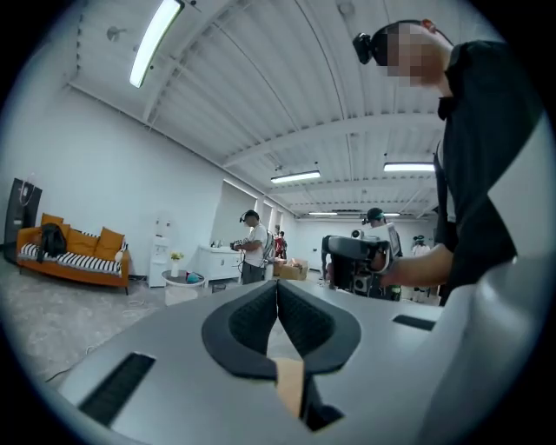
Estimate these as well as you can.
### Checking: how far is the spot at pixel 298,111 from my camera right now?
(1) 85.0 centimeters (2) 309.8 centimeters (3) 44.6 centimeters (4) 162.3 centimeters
(4)

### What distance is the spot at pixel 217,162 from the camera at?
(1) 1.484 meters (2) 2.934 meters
(2)

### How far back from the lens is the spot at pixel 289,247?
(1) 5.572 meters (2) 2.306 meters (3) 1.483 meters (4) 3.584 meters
(1)

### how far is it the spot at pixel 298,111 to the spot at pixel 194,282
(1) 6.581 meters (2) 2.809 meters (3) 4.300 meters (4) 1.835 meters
(2)

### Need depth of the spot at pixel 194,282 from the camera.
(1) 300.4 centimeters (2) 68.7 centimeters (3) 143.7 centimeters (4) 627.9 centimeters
(3)

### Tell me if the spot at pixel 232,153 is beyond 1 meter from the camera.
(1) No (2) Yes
(2)

